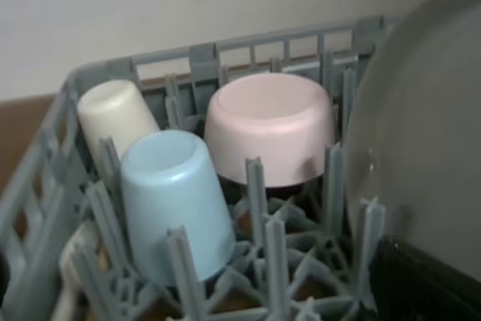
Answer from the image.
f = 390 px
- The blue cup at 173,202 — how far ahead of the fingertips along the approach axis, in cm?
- 11.4 cm
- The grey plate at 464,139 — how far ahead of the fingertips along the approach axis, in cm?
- 11.6 cm
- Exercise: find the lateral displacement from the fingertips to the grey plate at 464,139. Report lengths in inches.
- right: 6.0 in
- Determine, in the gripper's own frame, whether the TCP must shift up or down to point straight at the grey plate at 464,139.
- down
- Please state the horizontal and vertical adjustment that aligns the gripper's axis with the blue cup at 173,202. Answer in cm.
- left: 0.9 cm / down: 7.2 cm
